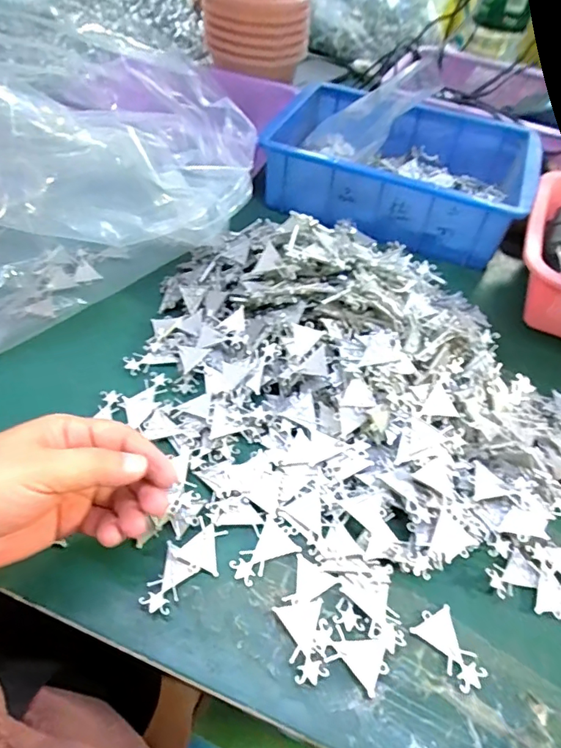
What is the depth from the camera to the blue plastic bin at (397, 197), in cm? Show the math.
Opposite edges: (260, 136), (531, 206)
Real size across the view ≈ 34.4 cm
Size in the image = √((531 - 260)² + (206 - 136)²) = 280 px
Focal length ≈ 480 px
Distance from the camera = focal length · real size / size in the image = 480 · 34.4 / 280 = 59.0 cm
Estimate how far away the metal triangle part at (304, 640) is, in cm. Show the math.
Opposite edges: (301, 602), (312, 685)
Real size across the view ≈ 5.0 cm
Size in the image = √((312 - 301)² + (685 - 602)²) = 84 px
Distance from the camera = focal length · real size / size in the image = 480 · 5.0 / 84 = 28.6 cm
